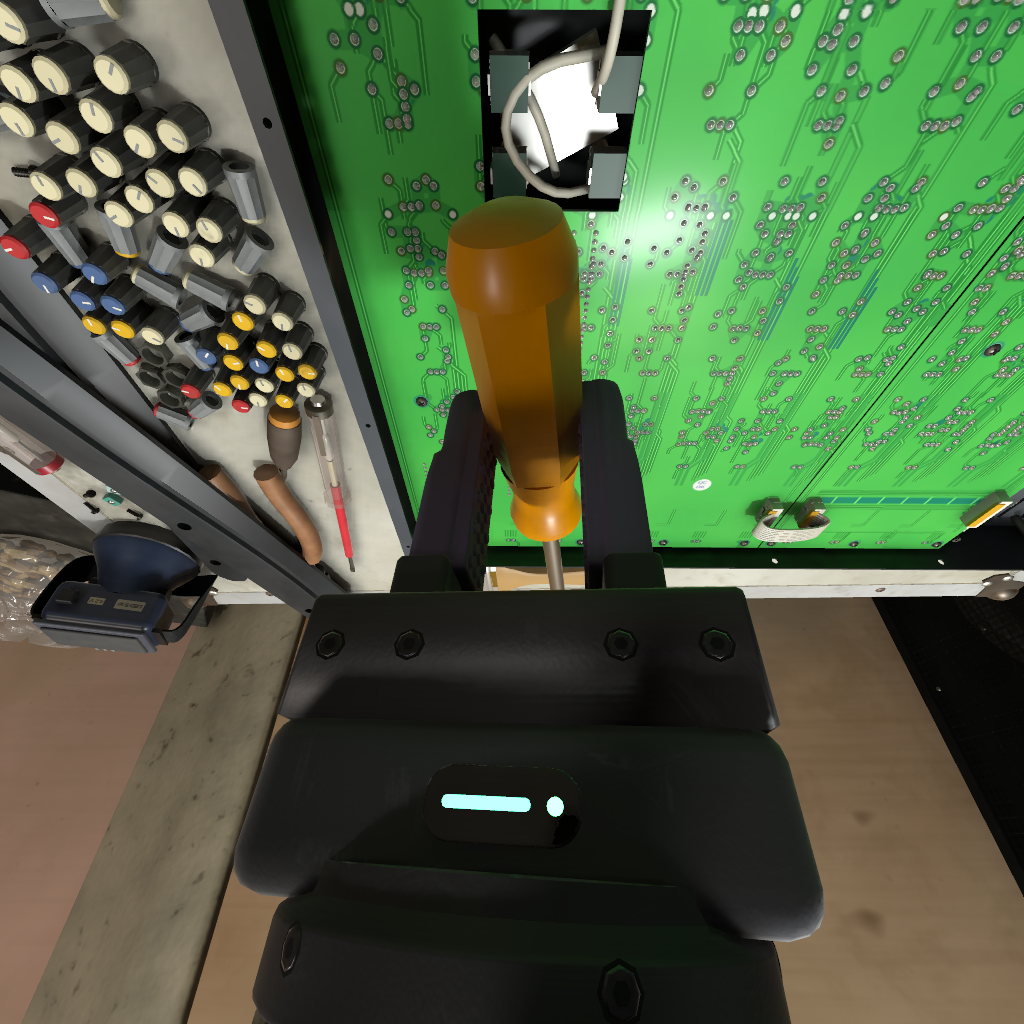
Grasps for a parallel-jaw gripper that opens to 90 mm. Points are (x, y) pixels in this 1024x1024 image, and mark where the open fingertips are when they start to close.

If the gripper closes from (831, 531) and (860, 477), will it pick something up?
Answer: No

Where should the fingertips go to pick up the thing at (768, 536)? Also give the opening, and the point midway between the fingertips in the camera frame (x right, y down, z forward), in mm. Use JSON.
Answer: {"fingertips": [[712, 517], [856, 512]], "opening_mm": 79, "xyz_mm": [153, 2, 258]}

